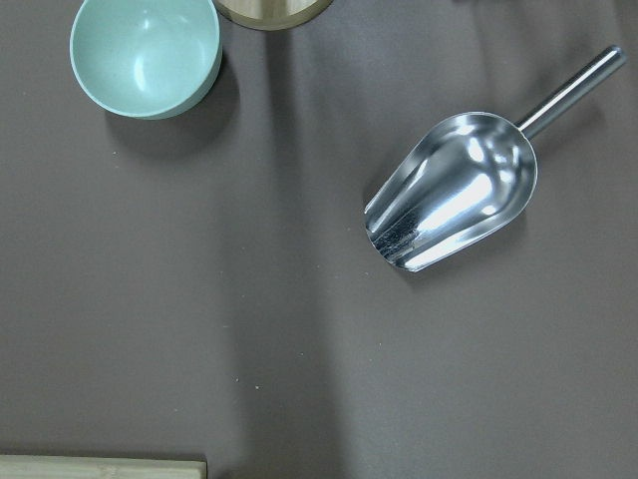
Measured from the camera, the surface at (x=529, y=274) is 40.4 centimeters away.
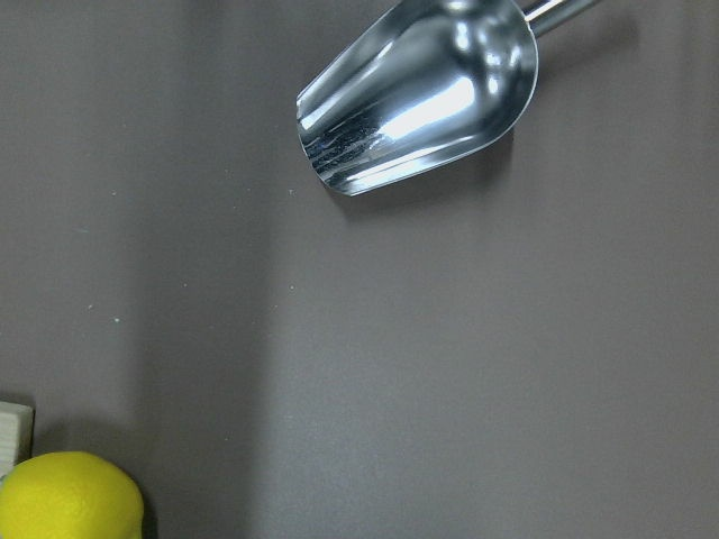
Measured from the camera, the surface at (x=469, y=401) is 35.5 centimeters away.
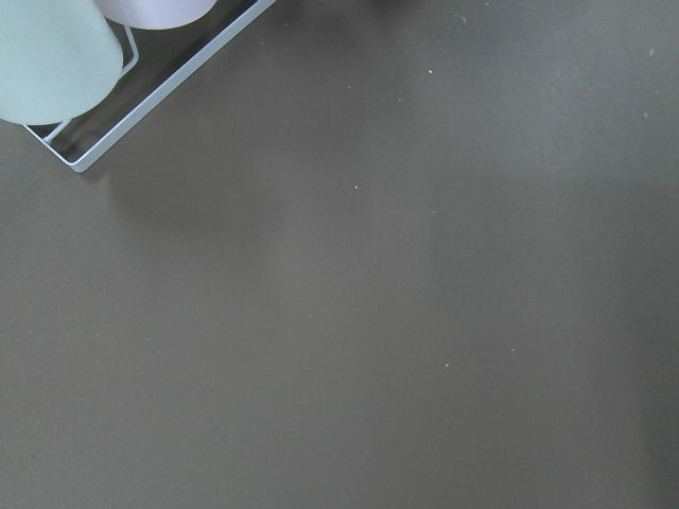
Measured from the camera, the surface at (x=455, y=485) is 32.9 centimeters away.
